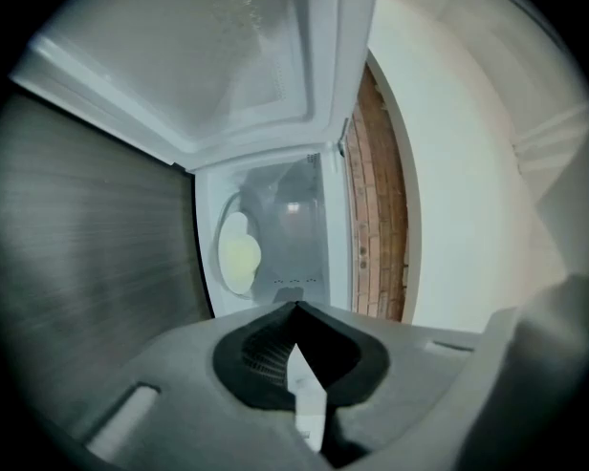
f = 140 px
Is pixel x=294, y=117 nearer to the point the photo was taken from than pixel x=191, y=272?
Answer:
Yes.
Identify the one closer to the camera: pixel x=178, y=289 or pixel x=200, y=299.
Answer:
Pixel x=178, y=289.
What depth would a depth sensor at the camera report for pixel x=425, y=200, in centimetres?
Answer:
48.1 cm.
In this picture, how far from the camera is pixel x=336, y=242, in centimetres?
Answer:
19.0 cm.
